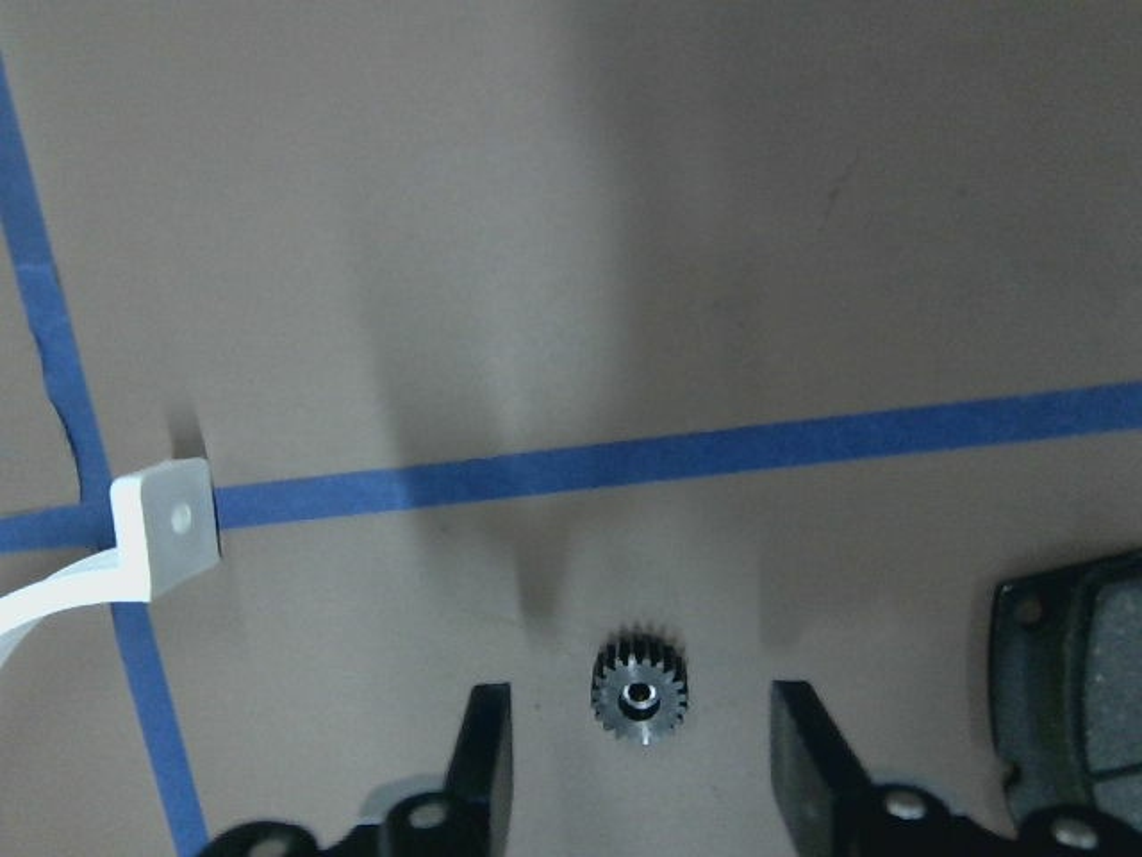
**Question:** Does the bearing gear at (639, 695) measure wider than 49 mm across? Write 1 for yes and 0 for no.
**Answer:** 0

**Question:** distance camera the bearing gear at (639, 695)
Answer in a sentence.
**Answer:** The camera is separated from the bearing gear at (639, 695) by 18 cm.

